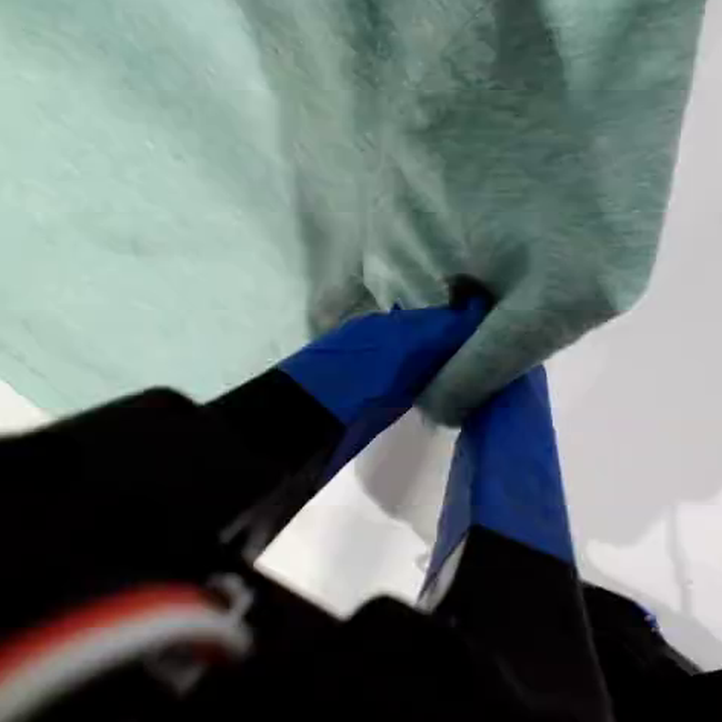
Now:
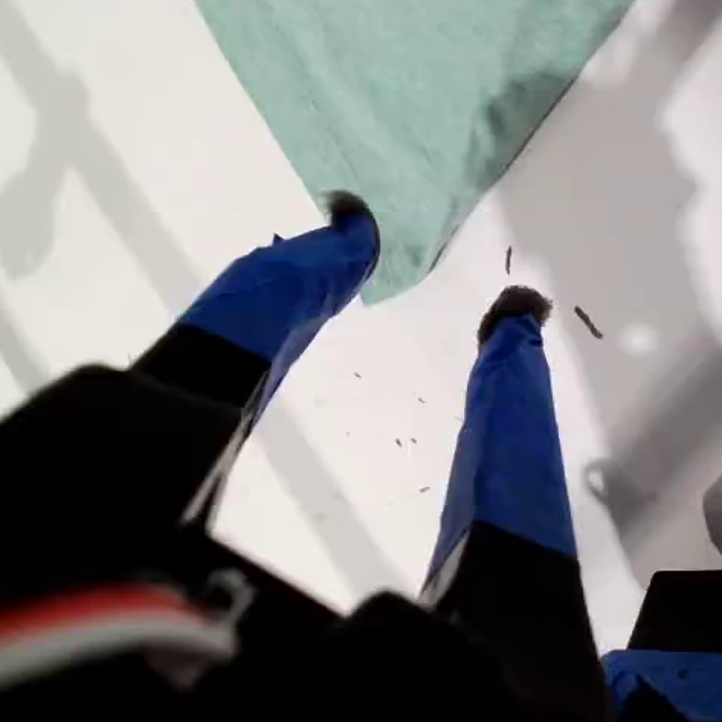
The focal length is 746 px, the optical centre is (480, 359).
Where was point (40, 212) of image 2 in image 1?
out of view
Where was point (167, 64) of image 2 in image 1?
out of view
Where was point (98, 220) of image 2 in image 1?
out of view
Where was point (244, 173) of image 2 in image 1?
out of view
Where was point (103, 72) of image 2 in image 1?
out of view
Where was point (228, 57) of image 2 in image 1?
out of view
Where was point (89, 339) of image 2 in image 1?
out of view
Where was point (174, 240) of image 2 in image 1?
out of view
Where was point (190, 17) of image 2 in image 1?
out of view
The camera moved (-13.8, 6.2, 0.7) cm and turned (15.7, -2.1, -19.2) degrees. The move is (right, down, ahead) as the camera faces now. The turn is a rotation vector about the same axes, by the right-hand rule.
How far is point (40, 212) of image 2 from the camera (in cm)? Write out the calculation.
Match in image 1: out of view, so can't triangulate
Estimated depth ≈ 38.0 cm
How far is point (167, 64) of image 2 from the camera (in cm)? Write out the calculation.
Match in image 1: out of view, so can't triangulate
Estimated depth ≈ 31.9 cm
